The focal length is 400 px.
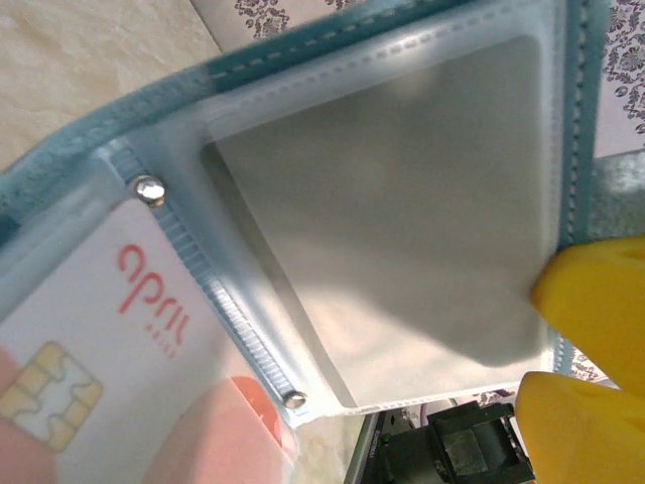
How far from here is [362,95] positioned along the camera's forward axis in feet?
0.211

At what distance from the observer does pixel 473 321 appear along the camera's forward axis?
96mm

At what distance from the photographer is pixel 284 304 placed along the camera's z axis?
9.4 centimetres

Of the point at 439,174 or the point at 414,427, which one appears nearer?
the point at 439,174

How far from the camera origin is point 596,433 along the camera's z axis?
69mm

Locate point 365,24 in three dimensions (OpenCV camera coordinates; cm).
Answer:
(0.7, -3.3, 5.8)

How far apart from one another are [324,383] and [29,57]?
1.167 ft

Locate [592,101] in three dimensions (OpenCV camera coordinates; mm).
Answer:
(44, -23, 63)

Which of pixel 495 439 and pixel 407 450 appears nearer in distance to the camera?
pixel 495 439

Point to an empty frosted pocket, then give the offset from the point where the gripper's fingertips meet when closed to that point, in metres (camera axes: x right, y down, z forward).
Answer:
(393,212), offset (0.014, -0.041, -0.016)

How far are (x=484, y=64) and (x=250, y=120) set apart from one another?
0.125ft

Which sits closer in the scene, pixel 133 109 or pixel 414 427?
pixel 133 109

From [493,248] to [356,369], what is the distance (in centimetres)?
5.1

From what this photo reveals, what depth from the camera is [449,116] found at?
0.066 meters

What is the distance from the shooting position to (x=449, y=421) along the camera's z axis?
1.269 ft

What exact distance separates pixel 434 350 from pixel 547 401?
0.092ft

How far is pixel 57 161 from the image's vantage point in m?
0.067

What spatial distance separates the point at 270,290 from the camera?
91 mm
